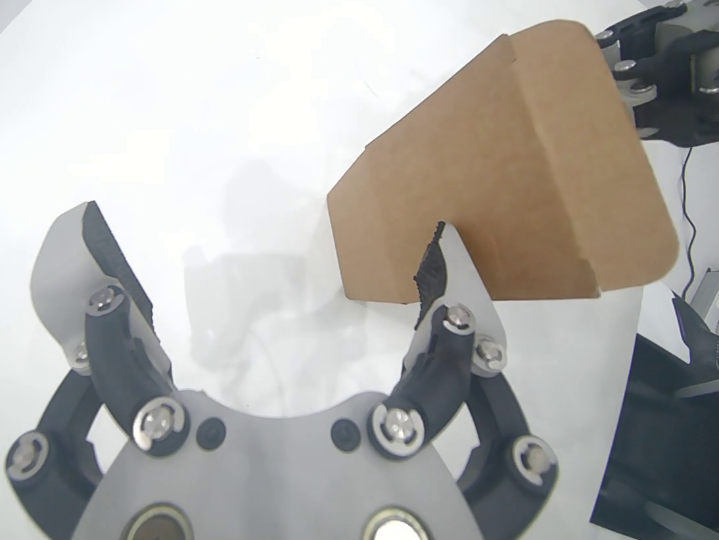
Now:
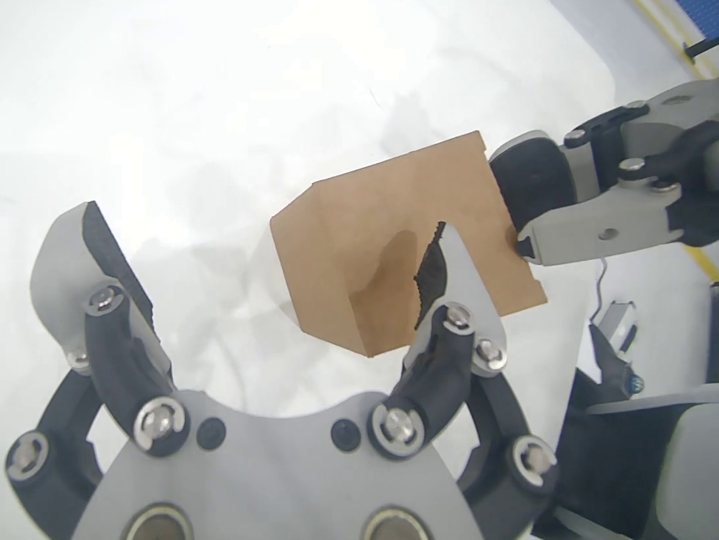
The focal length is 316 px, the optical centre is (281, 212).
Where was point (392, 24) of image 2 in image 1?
[382, 10]
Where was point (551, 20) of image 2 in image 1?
out of view
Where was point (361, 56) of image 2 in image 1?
[350, 49]
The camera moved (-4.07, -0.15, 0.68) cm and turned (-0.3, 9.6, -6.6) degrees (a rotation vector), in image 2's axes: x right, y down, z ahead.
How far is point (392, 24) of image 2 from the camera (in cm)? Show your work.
In image 1: (382, 10)
Lens distortion: small
Without the rotation = (382, 10) rotated by (0.3, -9.6, 6.6) degrees = (348, 26)
Disparity in x = 348 - 392 = -44 px
Pixels from centre = 348 - 281 = 67 px
Depth = (focal length * move right - pixels from centre * move ahead) / disparity = (316 * (-4.07) - 67 * 0.68) / (-44) = (-1286.12 - 45.56) / (-44) = -1331.68 / (-44) = 30.3 cm
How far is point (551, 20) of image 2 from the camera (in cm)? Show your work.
In image 1: out of view, so can't triangulate
Depth by eye: about 40.0 cm
